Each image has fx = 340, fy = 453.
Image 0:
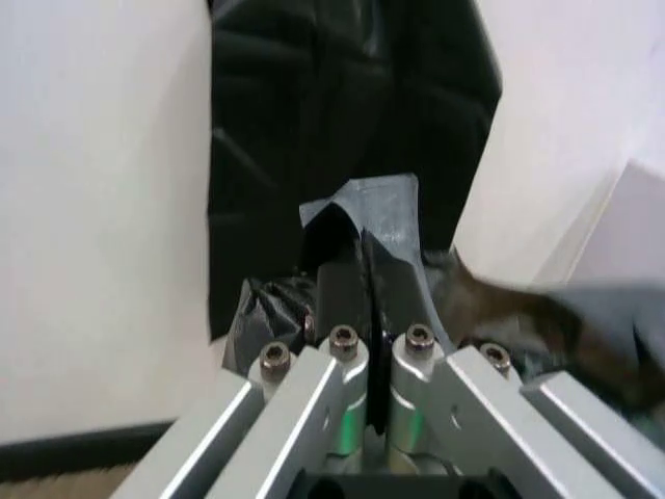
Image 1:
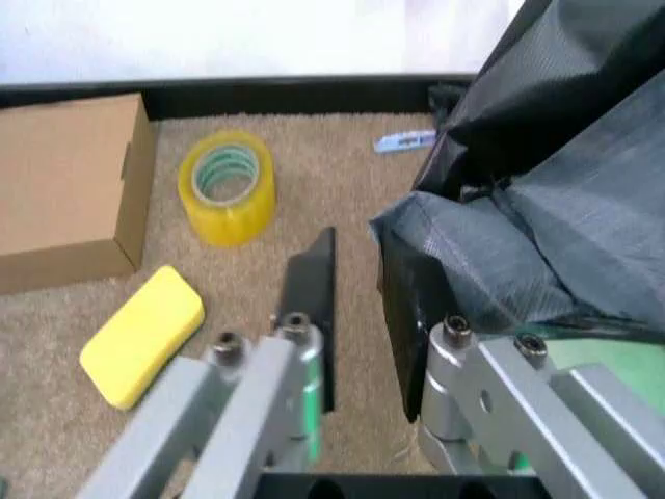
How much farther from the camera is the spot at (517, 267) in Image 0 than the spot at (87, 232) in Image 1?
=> 21.3 centimeters
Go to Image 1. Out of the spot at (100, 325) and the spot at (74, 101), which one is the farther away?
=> the spot at (74, 101)
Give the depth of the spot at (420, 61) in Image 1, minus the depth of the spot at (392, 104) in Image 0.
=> 15.2 centimeters
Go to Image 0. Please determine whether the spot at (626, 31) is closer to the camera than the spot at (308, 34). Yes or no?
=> no
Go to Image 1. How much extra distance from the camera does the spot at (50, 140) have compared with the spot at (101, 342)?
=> 8.8 centimeters
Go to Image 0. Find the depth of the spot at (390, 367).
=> 9.5 centimeters
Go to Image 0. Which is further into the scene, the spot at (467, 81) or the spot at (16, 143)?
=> the spot at (467, 81)
